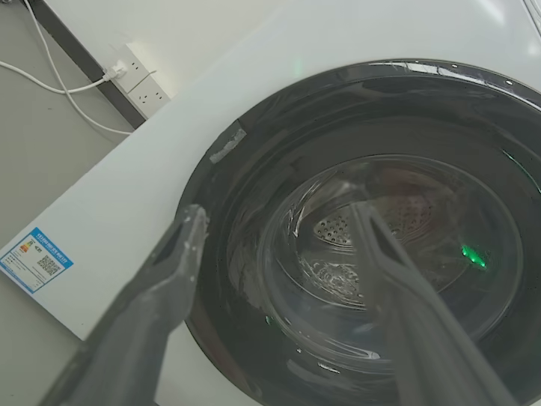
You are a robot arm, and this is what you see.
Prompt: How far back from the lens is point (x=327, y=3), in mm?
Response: 332 millimetres

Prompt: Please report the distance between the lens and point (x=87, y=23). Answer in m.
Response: 0.897 metres

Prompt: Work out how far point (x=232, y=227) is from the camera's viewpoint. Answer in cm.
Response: 41.5 centimetres

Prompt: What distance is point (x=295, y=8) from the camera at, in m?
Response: 0.338 metres

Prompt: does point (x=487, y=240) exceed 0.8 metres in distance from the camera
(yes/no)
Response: No

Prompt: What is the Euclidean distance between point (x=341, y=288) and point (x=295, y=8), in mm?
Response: 357 millimetres

